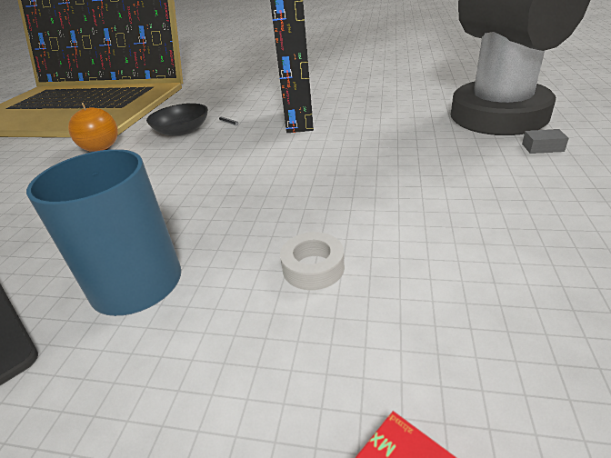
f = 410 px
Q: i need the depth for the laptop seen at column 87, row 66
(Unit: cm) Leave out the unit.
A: 85.1
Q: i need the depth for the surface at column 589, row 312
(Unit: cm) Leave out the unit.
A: 29.4
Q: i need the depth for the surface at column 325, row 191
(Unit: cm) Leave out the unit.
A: 45.6
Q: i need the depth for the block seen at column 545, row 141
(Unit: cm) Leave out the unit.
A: 47.3
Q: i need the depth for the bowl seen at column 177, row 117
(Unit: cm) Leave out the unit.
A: 66.1
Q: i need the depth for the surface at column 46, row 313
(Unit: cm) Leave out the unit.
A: 34.0
